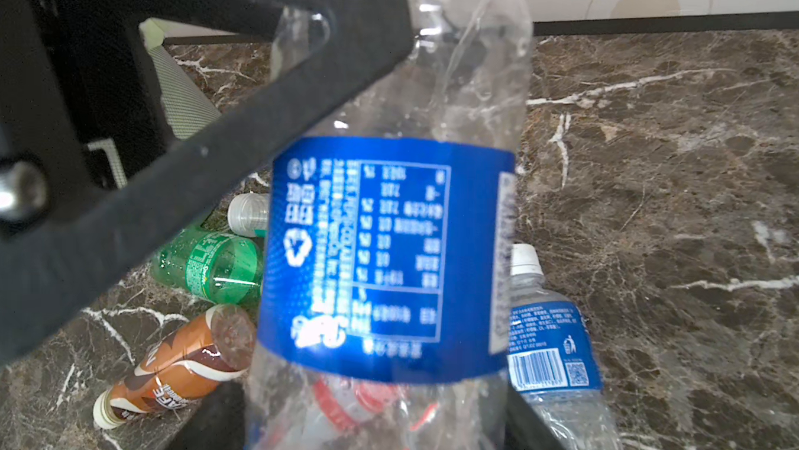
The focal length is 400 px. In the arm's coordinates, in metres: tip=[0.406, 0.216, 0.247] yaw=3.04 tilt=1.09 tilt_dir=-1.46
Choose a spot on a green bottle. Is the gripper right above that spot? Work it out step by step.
Green bottle: pixel (210, 262)
Spot straight below the gripper: (362, 399)
Error right in the picture ≈ -0.211 m
Error up in the picture ≈ 0.122 m
Picture right, in the arm's axes = (cos(yaw), sin(yaw)) = (cos(3.04), sin(3.04)) = (-0.995, 0.101)
Picture up, in the arm's axes = (-sin(yaw), cos(yaw)) = (-0.101, -0.995)
Move = error right × picture right + error up × picture up = -0.211 × (-0.995, 0.101) + 0.122 × (-0.101, -0.995) = (0.198, -0.143) m
Target = tip + move = (0.406, 0.216) + (0.198, -0.143) = (0.604, 0.073) m
Length of the move = √(0.198² + (-0.143)²) = 0.244 m
Lined up (within 0.02 m)? 0.244 ≥ 0.02, so no
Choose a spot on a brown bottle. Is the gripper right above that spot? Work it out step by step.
Brown bottle: pixel (203, 356)
Spot straight below the gripper: (362, 399)
Error right in the picture ≈ -0.202 m
Error up in the picture ≈ 0.048 m
Picture right, in the arm's axes = (cos(yaw), sin(yaw)) = (cos(3.04), sin(3.04)) = (-0.995, 0.101)
Picture up, in the arm's axes = (-sin(yaw), cos(yaw)) = (-0.101, -0.995)
Move = error right × picture right + error up × picture up = -0.202 × (-0.995, 0.101) + 0.048 × (-0.101, -0.995) = (0.196, -0.068) m
Target = tip + move = (0.406, 0.216) + (0.196, -0.068) = (0.602, 0.148) m
Length of the move = √(0.196² + (-0.068)²) = 0.207 m
Lined up (within 0.02 m)? 0.207 ≥ 0.02, so no
